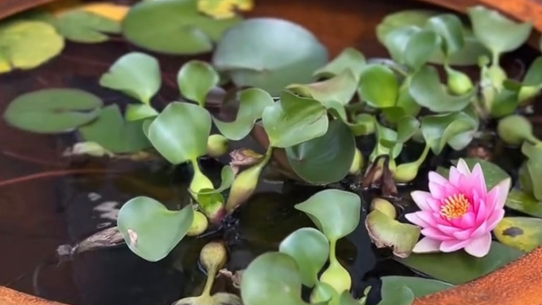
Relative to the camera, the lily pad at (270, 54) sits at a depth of 1.300 metres.
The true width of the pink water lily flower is 0.083 metres.
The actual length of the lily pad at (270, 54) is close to 0.116 metres.
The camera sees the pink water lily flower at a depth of 1.065 metres.
